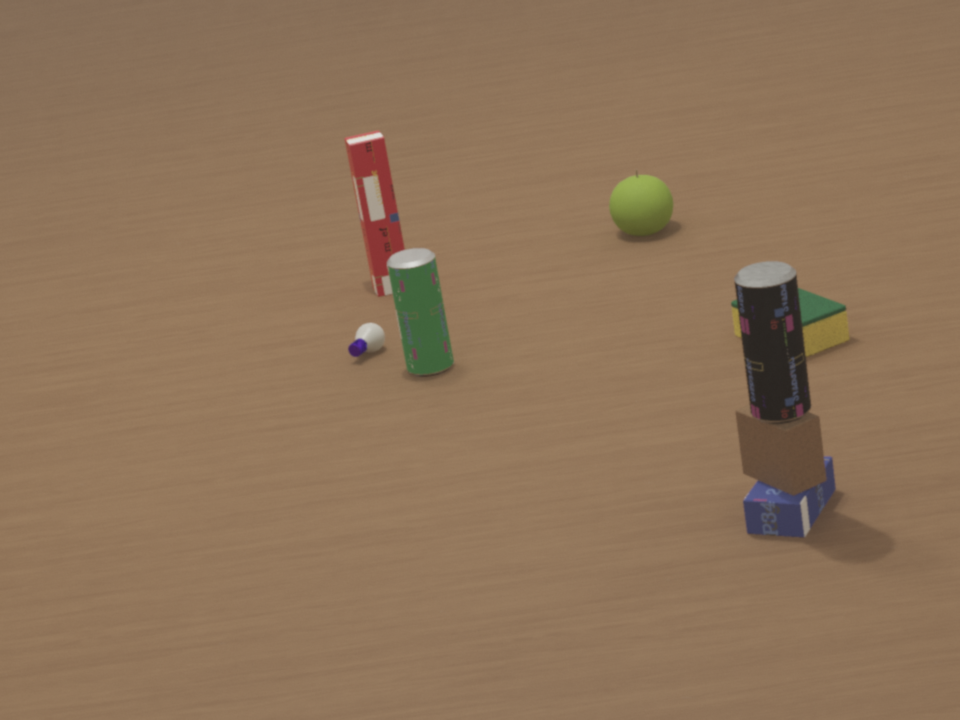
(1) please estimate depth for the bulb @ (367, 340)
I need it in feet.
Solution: 8
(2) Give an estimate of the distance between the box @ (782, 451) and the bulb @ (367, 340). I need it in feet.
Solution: 2
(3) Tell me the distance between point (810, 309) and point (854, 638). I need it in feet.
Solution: 2
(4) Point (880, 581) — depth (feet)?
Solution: 6
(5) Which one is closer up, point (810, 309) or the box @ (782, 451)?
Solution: box @ (782, 451)
